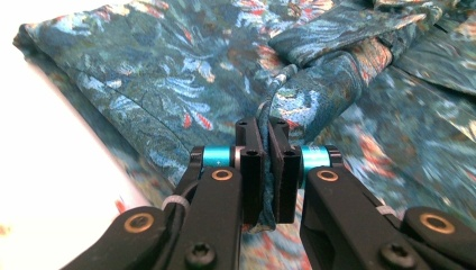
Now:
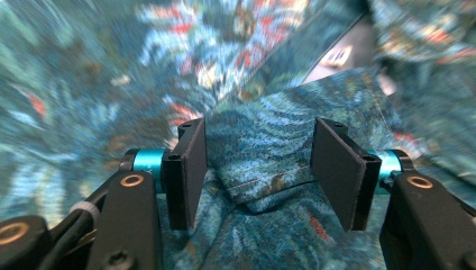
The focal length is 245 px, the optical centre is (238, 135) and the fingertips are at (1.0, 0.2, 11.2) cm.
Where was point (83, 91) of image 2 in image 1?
[208, 34]
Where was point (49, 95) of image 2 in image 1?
[192, 32]
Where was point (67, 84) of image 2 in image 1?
[199, 30]
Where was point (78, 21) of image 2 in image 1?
[203, 2]
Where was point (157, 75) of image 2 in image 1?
[246, 33]
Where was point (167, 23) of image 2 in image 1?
[249, 8]
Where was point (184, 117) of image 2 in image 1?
[265, 51]
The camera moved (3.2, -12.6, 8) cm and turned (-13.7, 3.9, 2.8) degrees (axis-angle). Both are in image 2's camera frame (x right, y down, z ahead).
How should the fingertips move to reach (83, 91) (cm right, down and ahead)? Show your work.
Same point in image 1: (208, 34)
Lens distortion: small
Corrected for the turn = (208, 34) rotated by (13.7, -3.9, -2.8) degrees = (178, -43)
Shift in y = -43 - 91 = -134 px
Pixels from centre = -43 - 135 = -178 px
Depth = (focal length * move down - pixels from centre * move ahead) / shift = (245 * (-12.6) - (-178) * 8) / (-134) = (-3087 - (-1424)) / (-134) = -1663 / (-134) = 12.4 cm
Right of the camera = (x - centre x) * depth / focal length = (83 - 238) * 12.4 / 245 = -7.8 cm
Down from the camera = (y - centre y) * depth / focal length = (91 - 135) * 12.4 / 245 = -2.2 cm
From the fingertips = (right, down, depth) - fingertips = (-7.8, -2.2, 12.4) - (1.0, 0.2, 11.2) = (-8.8, -2.4, 1.2) cm
Would the fingertips close on that exact spot? no
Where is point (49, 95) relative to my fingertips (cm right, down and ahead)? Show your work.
Same point in image 1: (192, 32)
Lens distortion: small
Corrected for the turn = (192, 32) rotated by (13.7, -3.9, -2.8) degrees = (159, -46)
Shift in y = -46 - 95 = -141 px
Pixels from centre = -46 - 135 = -181 px
Depth = (focal length * move down - pixels from centre * move ahead) / shift = (245 * (-12.6) - (-181) * 8) / (-141) = (-3087 - (-1448)) / (-141) = -1639 / (-141) = 11.6 cm
Right of the camera = (x - centre x) * depth / focal length = (49 - 238) * 11.6 / 245 = -8.9 cm
Down from the camera = (y - centre y) * depth / focal length = (95 - 135) * 11.6 / 245 = -1.9 cm
From the fingertips = (right, down, depth) - fingertips = (-8.9, -1.9, 11.6) - (1.0, 0.2, 11.2) = (-9.9, -2.1, 0.4) cm
Would the fingertips close on that exact spot? no
